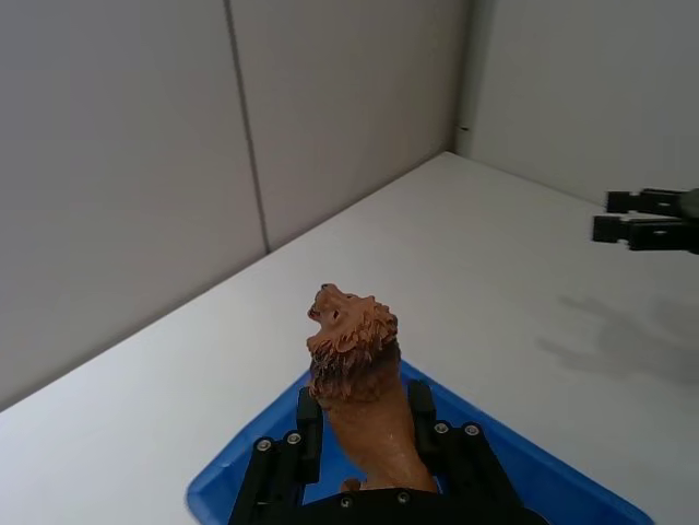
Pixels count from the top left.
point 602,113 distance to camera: 62.1 centimeters
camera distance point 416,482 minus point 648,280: -38.9 centimeters
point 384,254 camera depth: 57.5 centimeters
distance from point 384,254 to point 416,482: 44.0 centimeters
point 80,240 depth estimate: 39.5 centimeters
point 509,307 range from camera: 49.5 centimeters
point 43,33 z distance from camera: 31.2 centimeters
